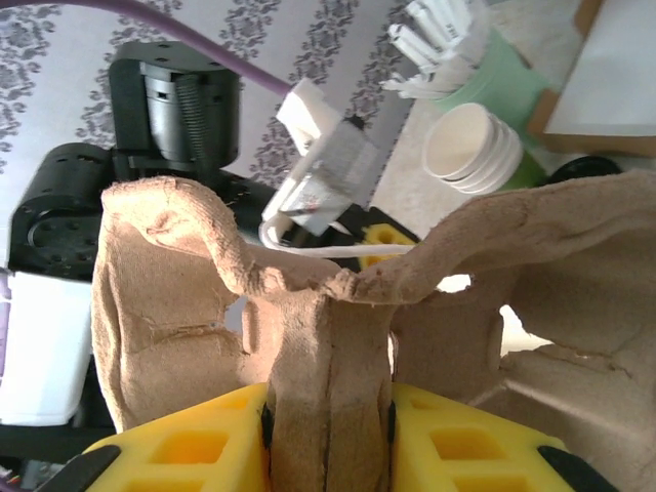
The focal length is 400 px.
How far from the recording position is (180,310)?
0.402 ft

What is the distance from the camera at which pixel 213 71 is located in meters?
0.210

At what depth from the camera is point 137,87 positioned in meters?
0.212

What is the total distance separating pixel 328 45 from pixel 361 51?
72 mm

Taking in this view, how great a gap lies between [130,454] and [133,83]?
0.204 metres

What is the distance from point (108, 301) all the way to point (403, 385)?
0.091 metres

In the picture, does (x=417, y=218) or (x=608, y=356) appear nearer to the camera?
(x=608, y=356)

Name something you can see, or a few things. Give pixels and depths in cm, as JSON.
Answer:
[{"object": "board", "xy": [615, 72], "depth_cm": 45.4}]

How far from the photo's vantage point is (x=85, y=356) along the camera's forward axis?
12.31 inches

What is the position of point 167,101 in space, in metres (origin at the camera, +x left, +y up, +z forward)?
(0.085, 0.079, 0.212)

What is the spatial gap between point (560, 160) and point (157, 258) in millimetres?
524

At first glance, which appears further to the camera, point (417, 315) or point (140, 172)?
point (140, 172)

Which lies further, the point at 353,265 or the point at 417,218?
the point at 417,218

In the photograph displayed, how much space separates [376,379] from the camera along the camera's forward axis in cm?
7.6

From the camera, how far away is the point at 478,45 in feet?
1.408

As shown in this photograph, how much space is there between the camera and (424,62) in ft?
1.697

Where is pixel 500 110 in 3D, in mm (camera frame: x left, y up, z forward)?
(-210, 171, 487)

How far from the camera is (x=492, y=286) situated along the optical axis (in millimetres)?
118
